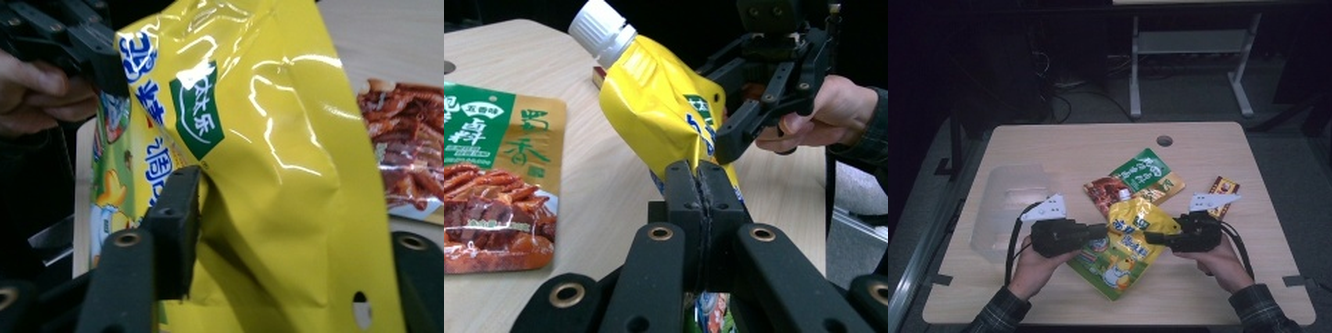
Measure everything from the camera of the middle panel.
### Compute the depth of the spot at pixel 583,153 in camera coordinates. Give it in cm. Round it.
32 cm

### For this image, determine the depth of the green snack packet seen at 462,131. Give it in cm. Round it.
30 cm

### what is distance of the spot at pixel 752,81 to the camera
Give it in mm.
232 mm

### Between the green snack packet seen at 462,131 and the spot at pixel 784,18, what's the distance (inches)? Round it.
12 in

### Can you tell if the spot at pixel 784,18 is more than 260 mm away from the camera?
no

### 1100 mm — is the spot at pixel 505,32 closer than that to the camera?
yes

